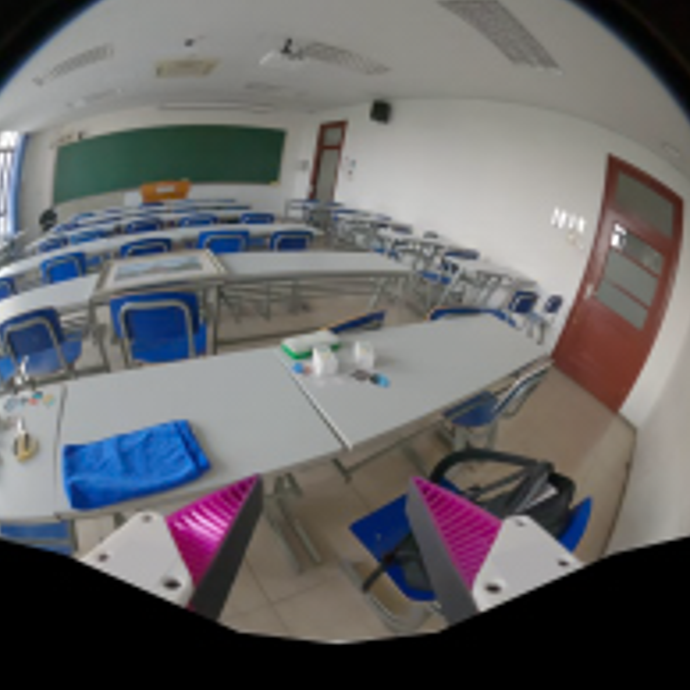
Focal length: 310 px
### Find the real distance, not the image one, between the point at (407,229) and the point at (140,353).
About 4.30 m.

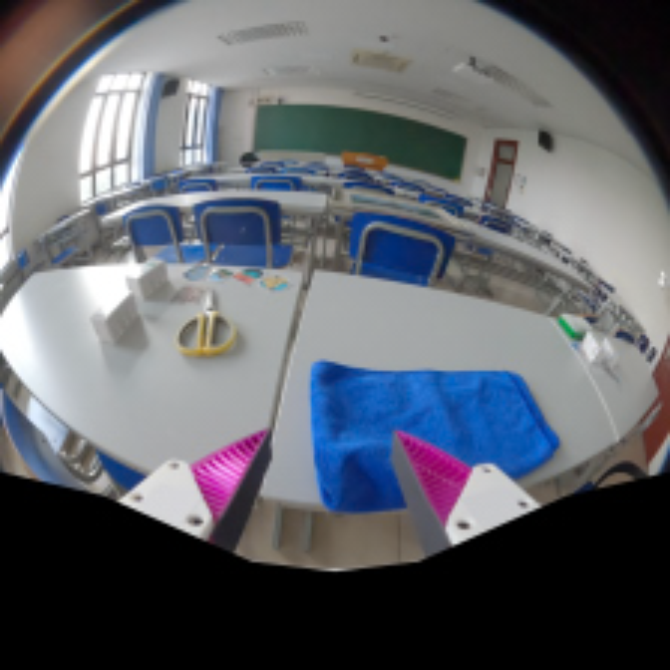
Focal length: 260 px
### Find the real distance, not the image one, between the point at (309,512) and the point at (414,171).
About 7.46 m.

